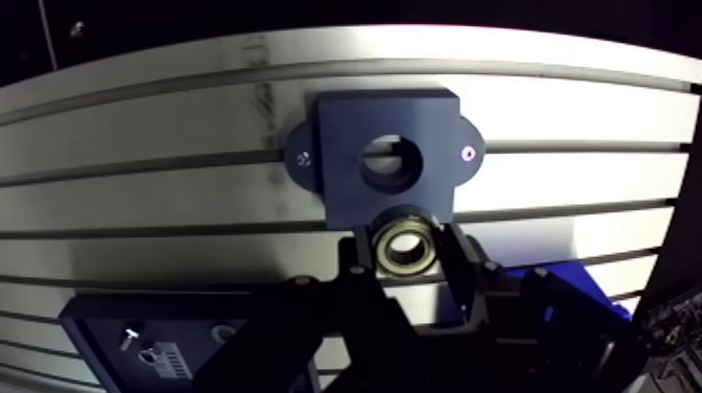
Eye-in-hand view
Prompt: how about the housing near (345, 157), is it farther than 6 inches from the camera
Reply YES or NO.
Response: YES.

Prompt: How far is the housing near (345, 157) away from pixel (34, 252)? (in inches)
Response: About 11 inches.

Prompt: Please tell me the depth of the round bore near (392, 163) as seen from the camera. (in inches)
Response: About 9 inches.

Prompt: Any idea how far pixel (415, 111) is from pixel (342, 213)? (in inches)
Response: About 3 inches.

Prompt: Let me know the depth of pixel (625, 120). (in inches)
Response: About 9 inches.

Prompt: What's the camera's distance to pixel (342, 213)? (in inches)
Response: About 9 inches.

